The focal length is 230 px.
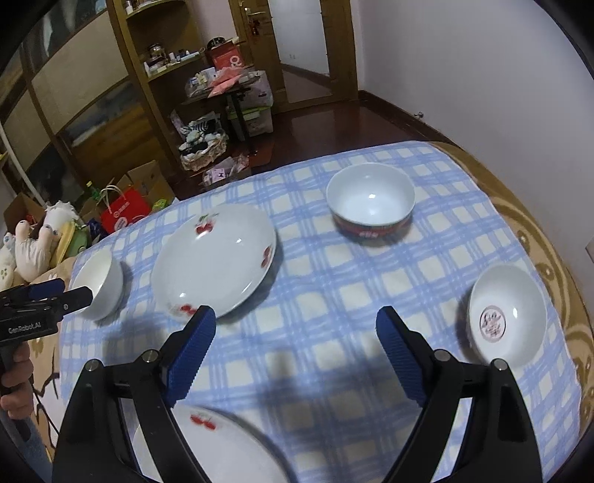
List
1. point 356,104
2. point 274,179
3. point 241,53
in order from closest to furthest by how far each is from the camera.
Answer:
1. point 274,179
2. point 241,53
3. point 356,104

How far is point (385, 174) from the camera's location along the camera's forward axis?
0.919 feet

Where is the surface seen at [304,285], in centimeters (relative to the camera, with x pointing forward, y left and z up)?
(25.6, -1.0, -4.4)

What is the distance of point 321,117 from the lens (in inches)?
62.44

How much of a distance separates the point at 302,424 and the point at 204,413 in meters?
0.094

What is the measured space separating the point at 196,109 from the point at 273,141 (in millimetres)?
565

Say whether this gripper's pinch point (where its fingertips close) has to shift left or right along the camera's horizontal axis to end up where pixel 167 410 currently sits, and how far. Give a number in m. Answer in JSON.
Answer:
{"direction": "left", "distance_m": 0.038}

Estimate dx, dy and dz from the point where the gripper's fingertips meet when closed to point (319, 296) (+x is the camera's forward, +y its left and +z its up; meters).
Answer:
(0.114, -0.024, -0.017)

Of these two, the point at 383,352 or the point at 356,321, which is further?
the point at 356,321

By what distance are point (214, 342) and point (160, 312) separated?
102mm

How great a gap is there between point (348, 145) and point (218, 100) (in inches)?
35.38

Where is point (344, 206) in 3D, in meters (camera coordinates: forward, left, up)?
(0.294, -0.063, 0.053)

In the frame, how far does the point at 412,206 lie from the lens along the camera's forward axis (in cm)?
23.1

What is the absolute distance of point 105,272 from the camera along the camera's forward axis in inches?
12.47

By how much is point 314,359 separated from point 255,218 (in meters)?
0.199

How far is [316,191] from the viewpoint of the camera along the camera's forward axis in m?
0.345

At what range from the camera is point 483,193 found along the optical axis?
0.291m

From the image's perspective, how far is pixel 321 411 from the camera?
0.175 meters

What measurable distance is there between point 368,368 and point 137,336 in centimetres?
30.6

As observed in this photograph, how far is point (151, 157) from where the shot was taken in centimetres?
109.4

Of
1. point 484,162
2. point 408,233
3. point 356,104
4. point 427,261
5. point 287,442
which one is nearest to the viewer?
point 287,442

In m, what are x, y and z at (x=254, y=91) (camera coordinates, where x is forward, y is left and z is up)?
(1.146, 0.252, 0.940)

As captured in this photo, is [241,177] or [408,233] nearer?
[408,233]

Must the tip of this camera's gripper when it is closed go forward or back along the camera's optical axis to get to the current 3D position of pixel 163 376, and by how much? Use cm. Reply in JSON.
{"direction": "back", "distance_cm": 7.0}

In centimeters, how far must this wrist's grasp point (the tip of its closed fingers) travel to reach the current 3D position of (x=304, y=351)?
10.9

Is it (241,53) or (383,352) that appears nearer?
(383,352)

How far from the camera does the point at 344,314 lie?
0.226 m
